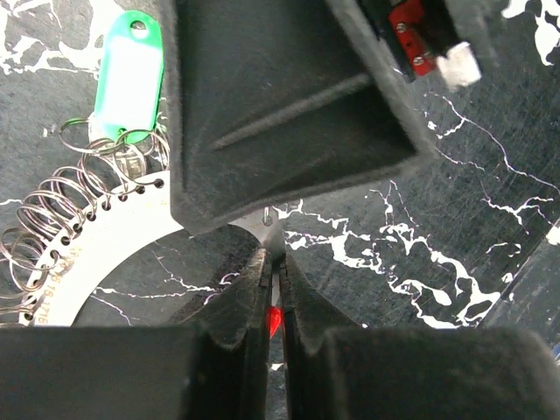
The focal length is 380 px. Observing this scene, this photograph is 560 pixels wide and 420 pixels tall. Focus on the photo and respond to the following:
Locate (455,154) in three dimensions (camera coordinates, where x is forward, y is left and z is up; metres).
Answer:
(0.187, -0.087, 0.028)

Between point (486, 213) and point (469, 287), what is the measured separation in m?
0.04

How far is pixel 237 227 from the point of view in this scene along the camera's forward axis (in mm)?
174

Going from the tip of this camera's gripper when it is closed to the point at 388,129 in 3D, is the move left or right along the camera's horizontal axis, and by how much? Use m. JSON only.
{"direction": "right", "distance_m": 0.025}

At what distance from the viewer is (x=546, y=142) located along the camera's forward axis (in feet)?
0.64

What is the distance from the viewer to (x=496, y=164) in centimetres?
19.3

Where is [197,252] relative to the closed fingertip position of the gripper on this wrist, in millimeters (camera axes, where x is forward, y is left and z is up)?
(24, 36, 0)

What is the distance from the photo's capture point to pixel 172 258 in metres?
0.17

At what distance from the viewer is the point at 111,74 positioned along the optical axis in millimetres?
145

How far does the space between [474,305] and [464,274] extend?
24mm

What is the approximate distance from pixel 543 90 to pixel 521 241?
0.08 m

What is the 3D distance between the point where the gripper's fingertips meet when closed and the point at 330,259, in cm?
4.8

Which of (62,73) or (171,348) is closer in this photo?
(171,348)

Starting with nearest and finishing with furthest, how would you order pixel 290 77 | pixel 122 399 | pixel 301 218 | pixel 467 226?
pixel 122 399 → pixel 290 77 → pixel 301 218 → pixel 467 226

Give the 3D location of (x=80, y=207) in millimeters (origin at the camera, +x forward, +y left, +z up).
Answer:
(156, 82, 1)

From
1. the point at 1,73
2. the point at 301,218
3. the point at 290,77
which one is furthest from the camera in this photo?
the point at 301,218

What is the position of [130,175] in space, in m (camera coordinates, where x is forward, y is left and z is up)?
(0.155, 0.061, 0.014)

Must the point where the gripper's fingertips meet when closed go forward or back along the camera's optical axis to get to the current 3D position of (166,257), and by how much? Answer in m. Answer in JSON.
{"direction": "forward", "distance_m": 0.022}

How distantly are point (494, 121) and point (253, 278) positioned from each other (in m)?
0.15

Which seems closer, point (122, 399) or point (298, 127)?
point (122, 399)

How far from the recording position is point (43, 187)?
0.15 meters

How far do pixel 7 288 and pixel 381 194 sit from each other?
6.81 inches

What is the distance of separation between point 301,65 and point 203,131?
0.03 metres

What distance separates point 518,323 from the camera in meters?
0.23

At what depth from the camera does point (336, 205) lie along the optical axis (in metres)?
0.18

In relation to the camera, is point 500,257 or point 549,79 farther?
point 500,257

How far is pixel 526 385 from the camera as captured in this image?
0.03m
